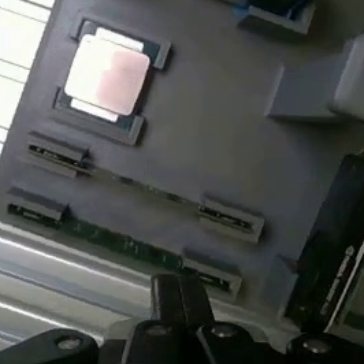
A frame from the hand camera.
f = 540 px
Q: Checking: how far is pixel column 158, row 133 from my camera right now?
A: About 12.8 inches.
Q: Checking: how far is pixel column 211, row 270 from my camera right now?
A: About 12.6 inches.
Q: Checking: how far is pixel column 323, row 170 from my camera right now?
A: About 13.2 inches.
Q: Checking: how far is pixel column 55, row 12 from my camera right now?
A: About 12.4 inches.
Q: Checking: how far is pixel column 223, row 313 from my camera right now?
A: About 13.7 inches.
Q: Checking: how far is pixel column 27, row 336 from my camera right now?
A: About 13.6 inches.
